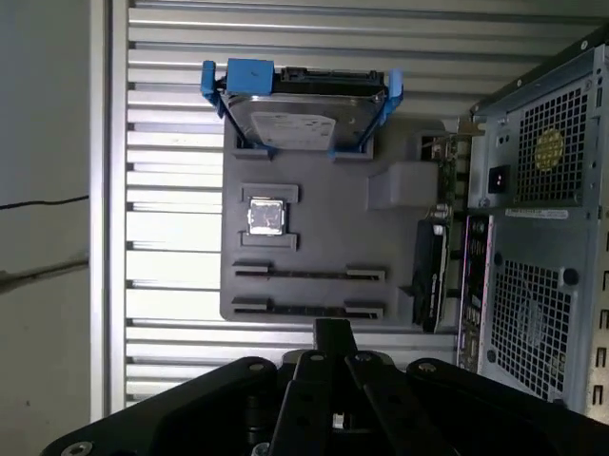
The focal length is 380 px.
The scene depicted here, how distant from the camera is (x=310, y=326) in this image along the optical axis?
0.382 metres

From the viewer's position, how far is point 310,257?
369 mm

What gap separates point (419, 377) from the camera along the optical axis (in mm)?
105

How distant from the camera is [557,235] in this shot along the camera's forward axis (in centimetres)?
23.9

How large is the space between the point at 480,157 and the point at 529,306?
0.519 feet

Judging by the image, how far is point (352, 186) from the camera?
36.6cm

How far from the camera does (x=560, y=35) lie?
368mm

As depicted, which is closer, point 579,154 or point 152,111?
point 579,154

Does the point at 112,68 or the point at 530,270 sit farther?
the point at 112,68

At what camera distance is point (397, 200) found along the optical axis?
235 millimetres

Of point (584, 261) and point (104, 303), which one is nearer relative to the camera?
point (584, 261)

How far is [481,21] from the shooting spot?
1.203 ft

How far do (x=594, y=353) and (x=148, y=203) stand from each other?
0.372 meters

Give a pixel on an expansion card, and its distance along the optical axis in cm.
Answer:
[428,275], 30.3 cm

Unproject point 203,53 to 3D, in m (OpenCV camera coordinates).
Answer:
(-0.100, -0.176, 0.367)

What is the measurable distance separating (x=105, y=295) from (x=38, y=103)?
1064mm

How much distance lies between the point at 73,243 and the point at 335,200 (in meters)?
1.068

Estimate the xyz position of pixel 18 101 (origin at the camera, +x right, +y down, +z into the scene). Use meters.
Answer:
(-0.867, -0.398, 1.124)
